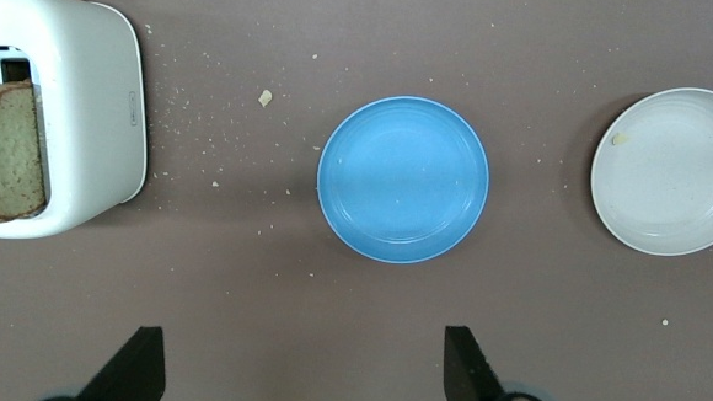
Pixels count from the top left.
**Question:** would the blue plate be more than 10 cm across
(yes/no)
**Answer:** yes

**Question:** Which has more distance from the camera: the blue plate or the toaster? Tell me briefly.
**Answer:** Probably the blue plate.

**Question:** The toaster seen at [63, 41] and the blue plate seen at [403, 162]: distance? Tell me briefly.
**Answer:** Roughly 37 cm in a straight line.

